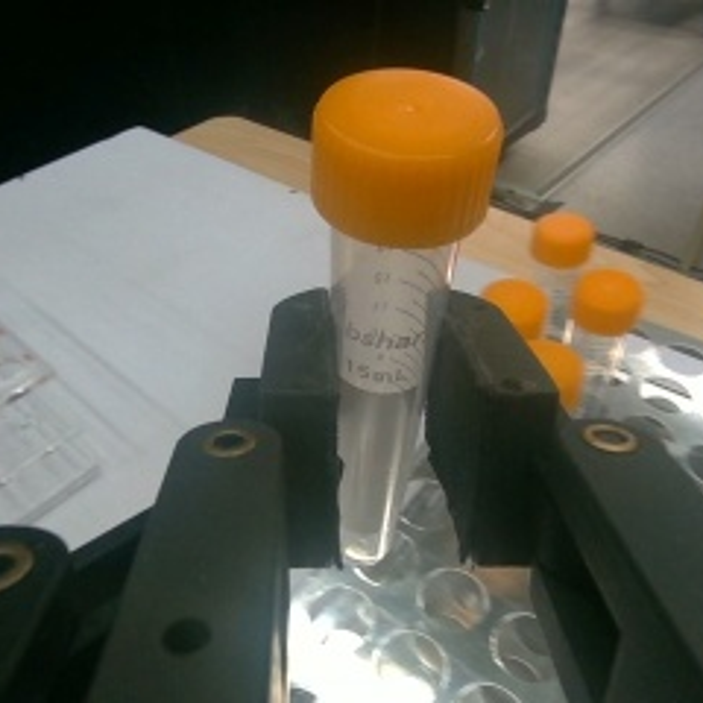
Input: How wide is the orange cap at (x=408, y=130) where the fingers would close on it (m)? No need to be exact. Tell me briefly.
Output: I'd say 0.02 m.
